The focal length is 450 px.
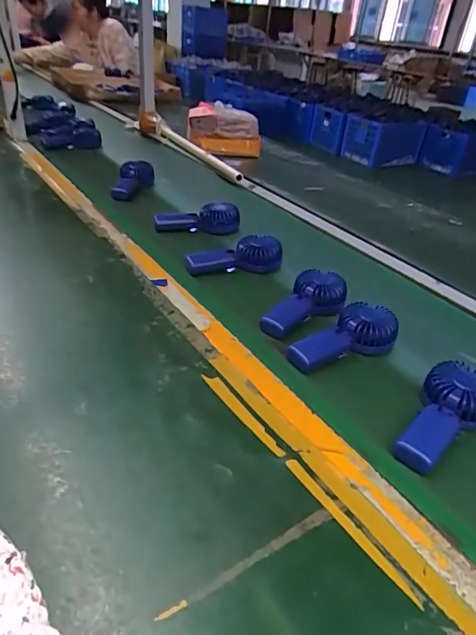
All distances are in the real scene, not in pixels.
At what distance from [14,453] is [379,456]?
15.24 inches

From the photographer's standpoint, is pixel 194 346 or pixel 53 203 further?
pixel 53 203

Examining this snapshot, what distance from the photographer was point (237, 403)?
54.2cm

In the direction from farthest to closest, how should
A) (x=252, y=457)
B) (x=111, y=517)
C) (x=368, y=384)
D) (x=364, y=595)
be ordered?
(x=368, y=384) → (x=252, y=457) → (x=111, y=517) → (x=364, y=595)

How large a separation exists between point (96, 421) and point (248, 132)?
1135mm

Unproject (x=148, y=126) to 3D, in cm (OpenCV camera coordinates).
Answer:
(-28.3, -60.9, 142.8)

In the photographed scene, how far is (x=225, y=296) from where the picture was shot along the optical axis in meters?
0.78

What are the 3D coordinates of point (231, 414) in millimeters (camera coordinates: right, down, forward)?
(-7, 113, 523)

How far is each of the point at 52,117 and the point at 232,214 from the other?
79.8 centimetres

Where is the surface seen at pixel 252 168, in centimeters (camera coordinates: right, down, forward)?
(4.4, -46.8, 141.1)

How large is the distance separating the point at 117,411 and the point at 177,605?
0.706 ft

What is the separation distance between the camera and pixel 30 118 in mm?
1391

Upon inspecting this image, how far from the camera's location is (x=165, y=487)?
44.0 centimetres

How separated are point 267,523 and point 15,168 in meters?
1.07

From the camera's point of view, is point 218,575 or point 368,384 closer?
point 218,575

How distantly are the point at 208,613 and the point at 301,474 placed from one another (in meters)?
0.16

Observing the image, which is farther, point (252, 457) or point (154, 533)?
point (252, 457)

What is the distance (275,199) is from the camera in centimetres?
113.1

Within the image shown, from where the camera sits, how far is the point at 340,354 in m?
0.64

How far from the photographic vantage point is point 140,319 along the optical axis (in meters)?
0.66

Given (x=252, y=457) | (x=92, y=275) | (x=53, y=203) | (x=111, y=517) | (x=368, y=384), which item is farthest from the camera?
(x=53, y=203)

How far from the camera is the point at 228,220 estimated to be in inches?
36.50

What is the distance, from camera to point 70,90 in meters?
1.64
